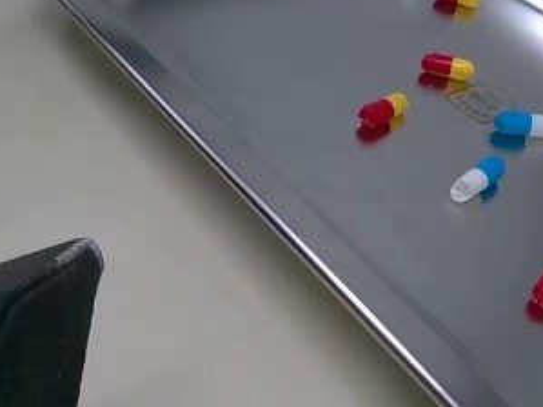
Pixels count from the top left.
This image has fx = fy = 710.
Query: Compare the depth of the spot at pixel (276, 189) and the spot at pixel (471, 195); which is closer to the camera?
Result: The spot at pixel (276, 189).
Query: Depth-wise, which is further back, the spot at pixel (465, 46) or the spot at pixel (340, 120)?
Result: The spot at pixel (465, 46).
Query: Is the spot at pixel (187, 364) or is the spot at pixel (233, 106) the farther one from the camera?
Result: The spot at pixel (233, 106).
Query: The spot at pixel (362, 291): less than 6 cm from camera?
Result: No.
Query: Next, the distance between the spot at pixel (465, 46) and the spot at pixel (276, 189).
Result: About 13.7 cm.
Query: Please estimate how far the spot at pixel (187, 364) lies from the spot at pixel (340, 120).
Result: About 10.6 cm.
